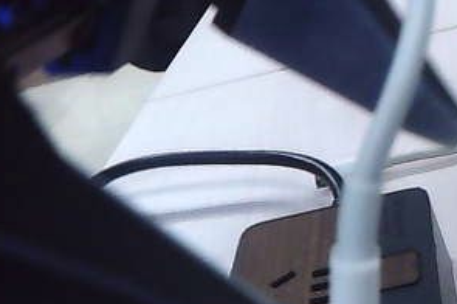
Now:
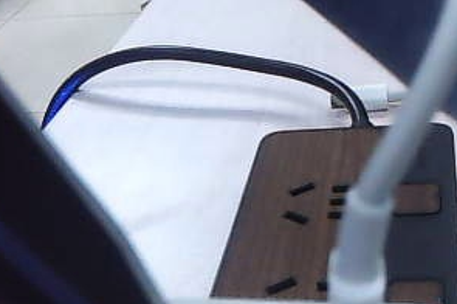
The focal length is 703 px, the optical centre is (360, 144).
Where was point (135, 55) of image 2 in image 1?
[127, 167]
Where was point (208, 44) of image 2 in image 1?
[193, 146]
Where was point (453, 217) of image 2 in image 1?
[435, 284]
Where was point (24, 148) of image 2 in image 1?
on the gripper
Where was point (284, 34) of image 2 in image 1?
[267, 121]
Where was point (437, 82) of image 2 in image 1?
moved
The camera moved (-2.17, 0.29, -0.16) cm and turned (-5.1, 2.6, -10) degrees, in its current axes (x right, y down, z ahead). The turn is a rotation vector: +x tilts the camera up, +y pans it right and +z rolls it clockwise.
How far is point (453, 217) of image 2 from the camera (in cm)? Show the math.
In image 1: (435, 284)
Lens distortion: small
Without the rotation = (435, 284) rotated by (5.1, -2.6, 10) degrees = (383, 228)
Parallax in x = 383 - 453 = -70 px
Pixels from centre = 383 - 360 = 23 px
Depth = (focal length * move right - pixels from centre * move ahead) / parallax = (703 * (-2.17) - 23 * (-0.16)) / (-70) = (-1525.51 - (-3.68)) / (-70) = -1521.83 / (-70) = 21.7 cm
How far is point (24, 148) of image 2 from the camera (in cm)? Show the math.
In image 1: it moves with the camera, so can't triangulate
Depth: about 6.6 cm
